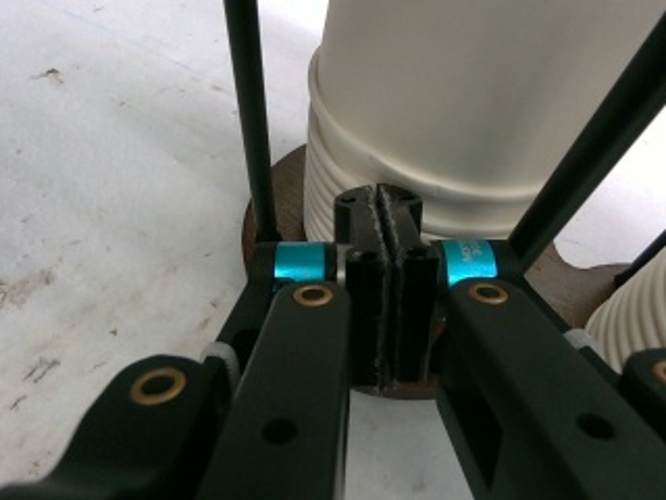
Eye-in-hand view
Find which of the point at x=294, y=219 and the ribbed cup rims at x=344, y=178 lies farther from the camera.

The point at x=294, y=219

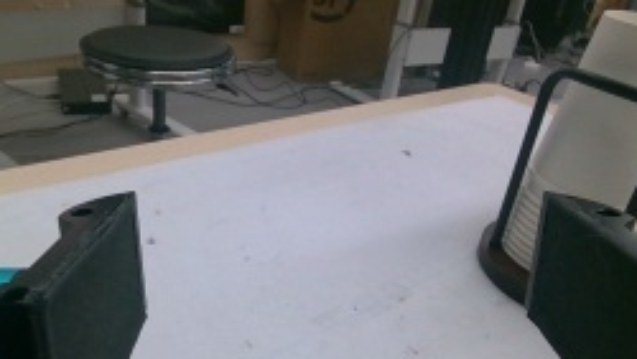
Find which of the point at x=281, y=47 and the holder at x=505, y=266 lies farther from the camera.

The point at x=281, y=47

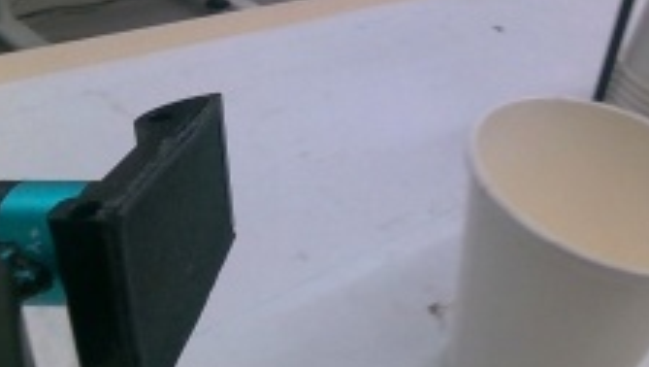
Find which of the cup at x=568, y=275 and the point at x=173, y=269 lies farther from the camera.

The cup at x=568, y=275

